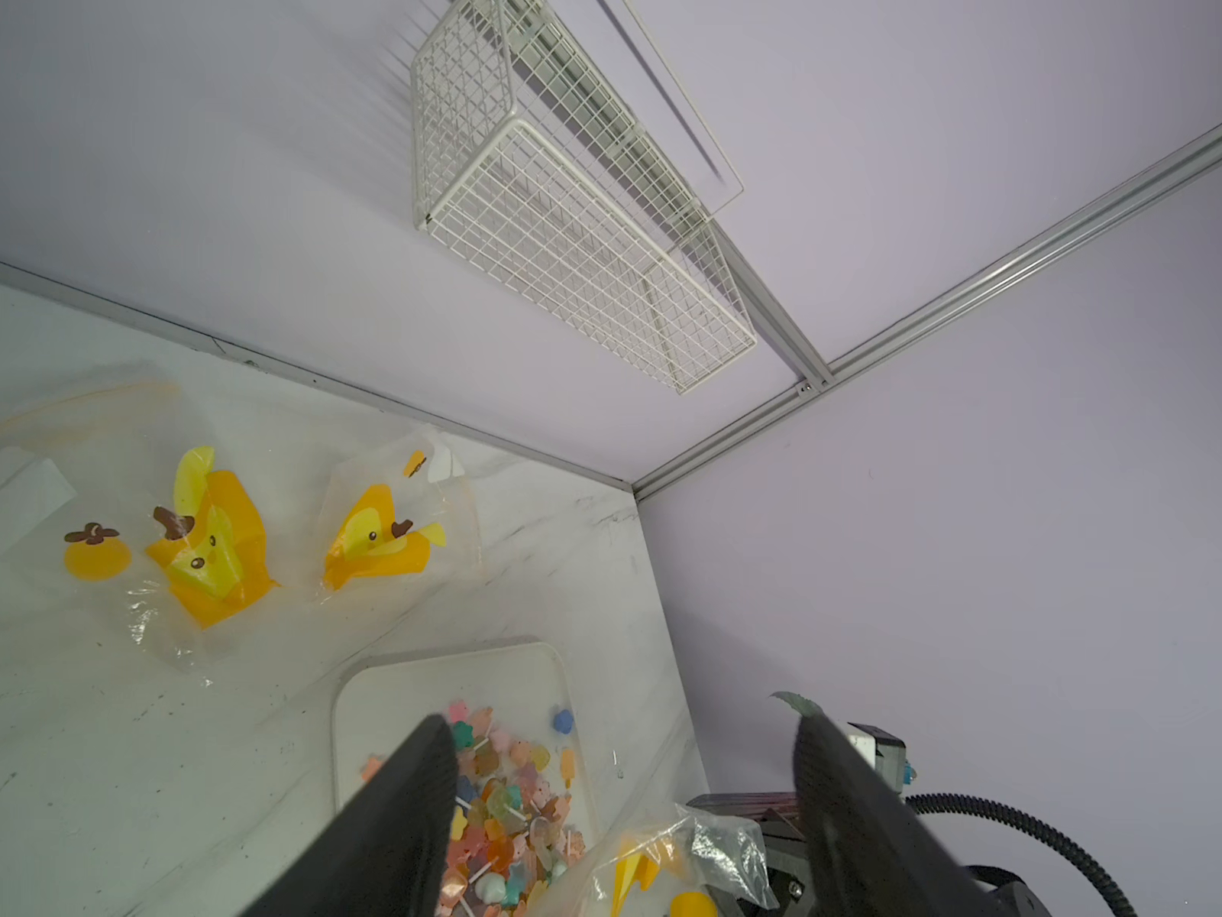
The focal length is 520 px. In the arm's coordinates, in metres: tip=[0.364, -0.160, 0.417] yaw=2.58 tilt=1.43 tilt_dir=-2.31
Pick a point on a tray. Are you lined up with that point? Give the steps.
Tray: at (388, 690)
Where the gripper would land if it went straight down: below the image
Gap right in the image ≈ 0.123 m
Gap up in the image ≈ 0.184 m
Image right, in the arm's axes = (cos(yaw), sin(yaw)) = (cos(2.58), sin(2.58)) = (-0.846, 0.533)
Image up, in the arm's axes = (-sin(yaw), cos(yaw)) = (-0.533, -0.846)
Move = gap right × image right + gap up × image up = 0.123 × (-0.846, 0.533) + 0.184 × (-0.533, -0.846) = (-0.202, -0.090) m
Target = tip + move = (0.364, -0.160) + (-0.202, -0.090) = (0.162, -0.250) m
Length of the move = √((-0.202)² + (-0.090)²) = 0.221 m
Lined up (within 0.02 m)? 0.221 ≥ 0.02, so no
